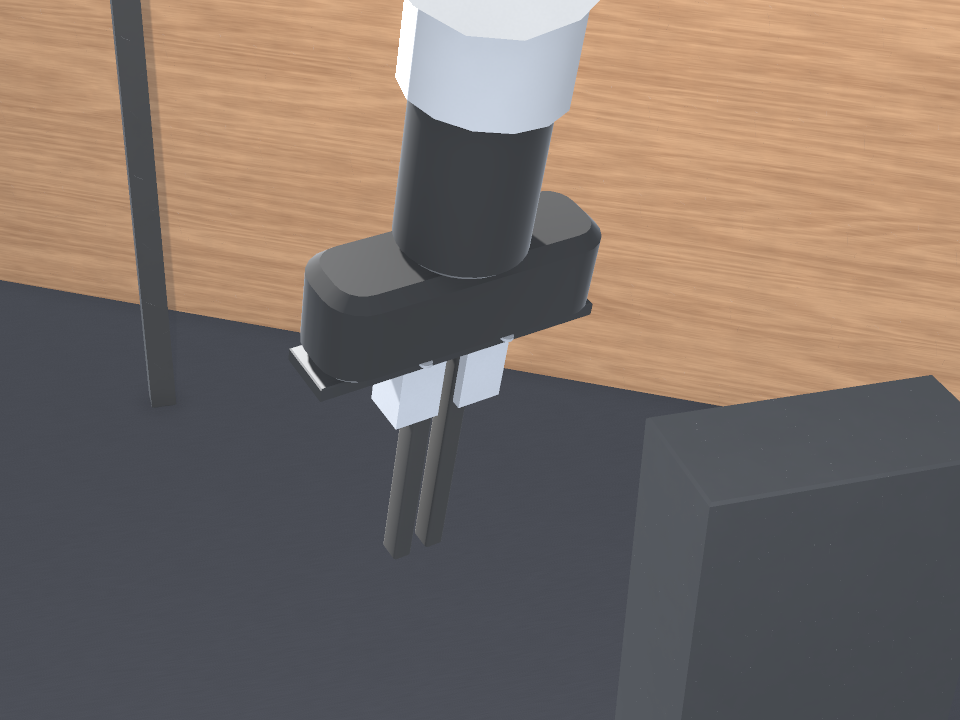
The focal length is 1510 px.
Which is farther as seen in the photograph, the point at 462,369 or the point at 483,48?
the point at 462,369

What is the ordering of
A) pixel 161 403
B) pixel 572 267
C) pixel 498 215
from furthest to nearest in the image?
pixel 161 403 > pixel 572 267 > pixel 498 215

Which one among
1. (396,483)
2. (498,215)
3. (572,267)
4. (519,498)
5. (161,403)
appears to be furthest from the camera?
(161,403)

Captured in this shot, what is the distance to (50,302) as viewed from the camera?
11.283 ft

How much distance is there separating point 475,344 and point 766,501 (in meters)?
1.360

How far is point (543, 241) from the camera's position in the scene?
52.1cm

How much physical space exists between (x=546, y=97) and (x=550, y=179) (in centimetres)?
256.7

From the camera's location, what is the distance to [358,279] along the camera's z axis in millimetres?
492

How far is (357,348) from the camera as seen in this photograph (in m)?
0.495

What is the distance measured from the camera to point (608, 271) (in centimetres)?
306.7

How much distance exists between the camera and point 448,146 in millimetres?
464

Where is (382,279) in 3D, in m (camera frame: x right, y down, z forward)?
(-0.032, -0.026, 0.494)

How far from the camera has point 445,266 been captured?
1.618ft

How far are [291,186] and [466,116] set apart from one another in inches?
109.02

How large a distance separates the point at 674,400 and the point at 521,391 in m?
0.320

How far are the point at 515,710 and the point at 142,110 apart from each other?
1264 millimetres

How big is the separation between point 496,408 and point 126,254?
36.56 inches

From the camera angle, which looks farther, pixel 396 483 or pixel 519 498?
pixel 519 498

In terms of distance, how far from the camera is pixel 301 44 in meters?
3.006

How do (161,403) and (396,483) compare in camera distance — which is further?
(161,403)

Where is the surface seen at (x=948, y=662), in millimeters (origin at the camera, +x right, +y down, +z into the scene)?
(647, 418, 2092)

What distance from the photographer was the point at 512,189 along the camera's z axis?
47.6 centimetres

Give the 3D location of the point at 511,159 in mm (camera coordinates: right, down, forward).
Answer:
(10, -62, 467)
